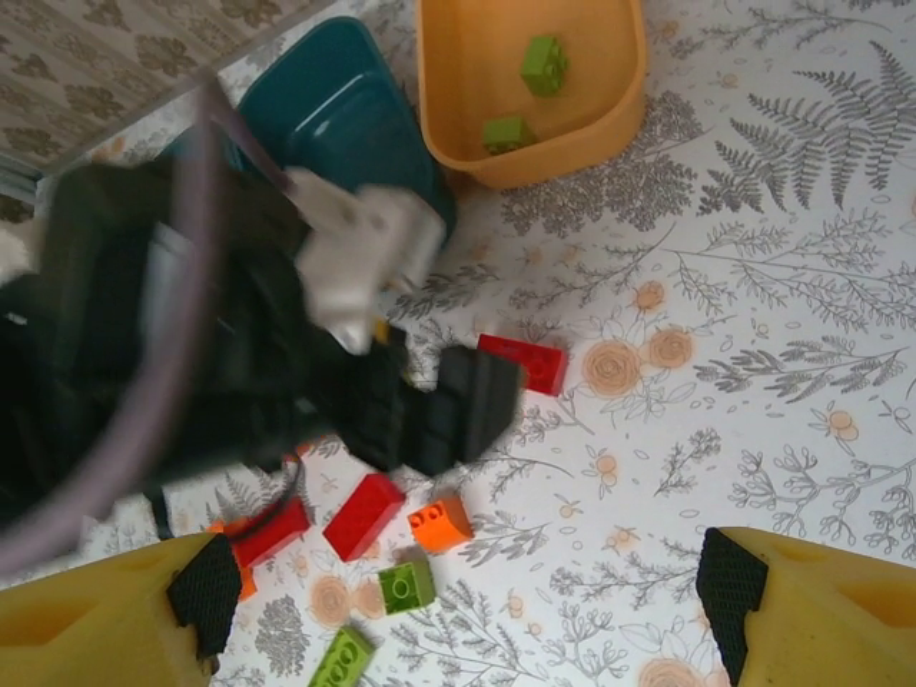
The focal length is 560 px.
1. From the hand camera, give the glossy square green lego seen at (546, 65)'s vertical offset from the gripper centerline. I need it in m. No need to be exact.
Nudge it 0.08 m up.
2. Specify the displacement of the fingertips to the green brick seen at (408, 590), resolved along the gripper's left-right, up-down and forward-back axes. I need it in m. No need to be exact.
0.04 m left, 0.26 m down and 0.22 m forward.
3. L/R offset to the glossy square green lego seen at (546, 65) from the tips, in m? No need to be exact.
Just about 0.06 m right.
